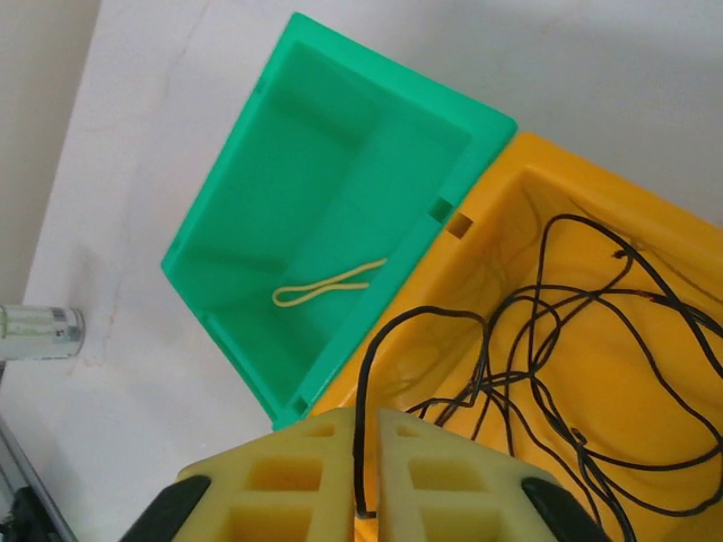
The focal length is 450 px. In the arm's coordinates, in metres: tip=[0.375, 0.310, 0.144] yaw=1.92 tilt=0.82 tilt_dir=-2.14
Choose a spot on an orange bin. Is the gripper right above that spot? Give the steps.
Orange bin: pixel (599, 377)
Where the gripper would land: (514, 384)
Offset right in the picture ≈ 0.033 m
Offset up in the picture ≈ 0.005 m
Picture right, in the arm's axes = (cos(yaw), sin(yaw)) = (cos(1.92), sin(1.92)) = (-0.342, 0.940)
Picture up, in the arm's axes = (-sin(yaw), cos(yaw)) = (-0.940, -0.342)
Move = offset right × picture right + offset up × picture up = 0.033 × (-0.342, 0.940) + 0.005 × (-0.940, -0.342) = (-0.016, 0.029) m
New position = tip + move = (0.375, 0.310) + (-0.016, 0.029) = (0.359, 0.339) m
Distance to move = √((-0.016)² + 0.029²) = 0.033 m
Lined up (within 0.02 m)? 0.033 ≥ 0.02, so no
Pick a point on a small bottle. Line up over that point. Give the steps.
Small bottle: pixel (34, 332)
Where the gripper would land: (514, 384)
Offset right in the picture ≈ -0.406 m
Offset up in the picture ≈ 0.023 m
Picture right, in the arm's axes = (cos(yaw), sin(yaw)) = (cos(1.92), sin(1.92)) = (-0.342, 0.940)
Picture up, in the arm's axes = (-sin(yaw), cos(yaw)) = (-0.940, -0.342)
Move = offset right × picture right + offset up × picture up = -0.406 × (-0.342, 0.940) + 0.023 × (-0.940, -0.342) = (0.117, -0.390) m
New position = tip + move = (0.375, 0.310) + (0.117, -0.390) = (0.492, -0.080) m
Distance to move = √(0.117² + (-0.390)²) = 0.407 m
Lined up before moving (within 0.02 m)? 0.407 ≥ 0.02, so no
